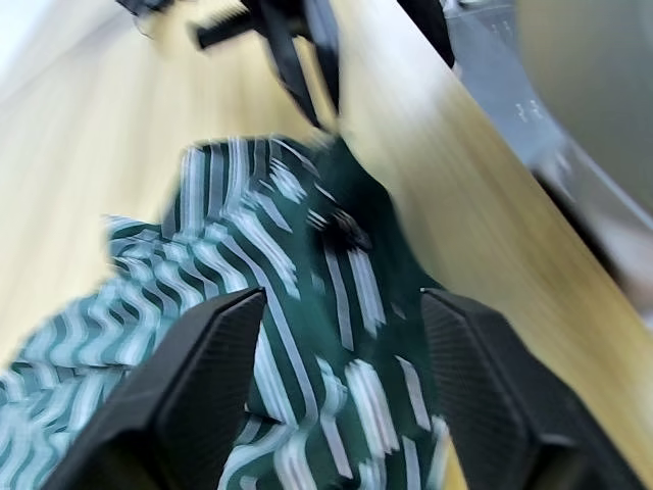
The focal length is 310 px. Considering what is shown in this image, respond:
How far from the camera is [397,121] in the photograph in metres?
0.244

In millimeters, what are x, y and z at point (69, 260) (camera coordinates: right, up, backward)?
(-272, 5, -321)

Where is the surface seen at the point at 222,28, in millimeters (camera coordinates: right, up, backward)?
(-85, 186, -242)

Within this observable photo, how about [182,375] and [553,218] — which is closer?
[182,375]

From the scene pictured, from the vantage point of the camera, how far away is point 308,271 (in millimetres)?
198

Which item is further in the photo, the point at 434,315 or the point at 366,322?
the point at 366,322

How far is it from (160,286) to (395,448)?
0.196 metres

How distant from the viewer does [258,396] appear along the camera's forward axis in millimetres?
176

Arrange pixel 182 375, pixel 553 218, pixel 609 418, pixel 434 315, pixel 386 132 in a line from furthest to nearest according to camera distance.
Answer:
pixel 386 132 → pixel 553 218 → pixel 609 418 → pixel 434 315 → pixel 182 375

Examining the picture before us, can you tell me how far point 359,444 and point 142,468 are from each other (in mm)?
117

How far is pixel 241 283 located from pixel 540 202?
0.633 ft

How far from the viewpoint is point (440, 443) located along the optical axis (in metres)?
0.143

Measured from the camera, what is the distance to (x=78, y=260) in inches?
12.38

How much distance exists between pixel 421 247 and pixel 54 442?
285 millimetres

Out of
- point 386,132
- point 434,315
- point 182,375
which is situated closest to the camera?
point 182,375

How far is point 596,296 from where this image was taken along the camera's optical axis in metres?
0.154

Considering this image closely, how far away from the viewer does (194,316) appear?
7.3cm

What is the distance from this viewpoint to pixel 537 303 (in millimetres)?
161

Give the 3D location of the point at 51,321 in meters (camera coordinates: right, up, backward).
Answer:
(-0.251, -0.050, -0.277)

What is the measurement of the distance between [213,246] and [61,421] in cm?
16.5

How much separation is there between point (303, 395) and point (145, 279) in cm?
16.7

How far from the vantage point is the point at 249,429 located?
0.169 meters
